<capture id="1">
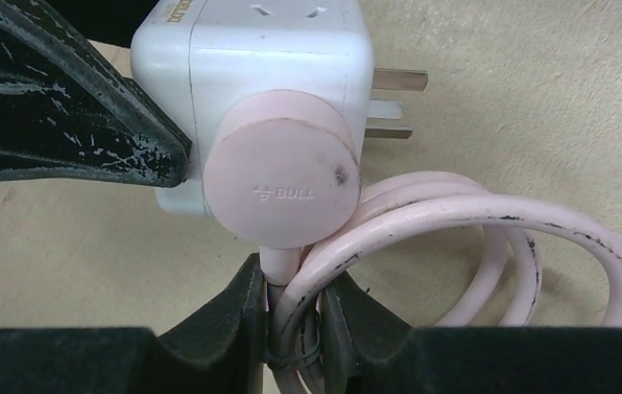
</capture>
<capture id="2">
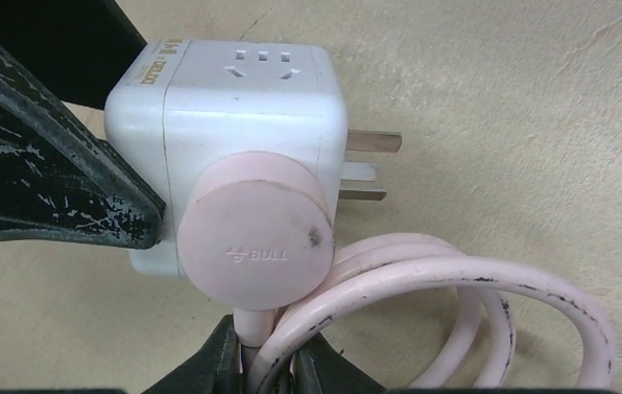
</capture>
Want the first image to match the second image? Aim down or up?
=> up
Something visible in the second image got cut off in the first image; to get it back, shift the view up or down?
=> up
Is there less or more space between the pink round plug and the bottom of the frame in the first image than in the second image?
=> more
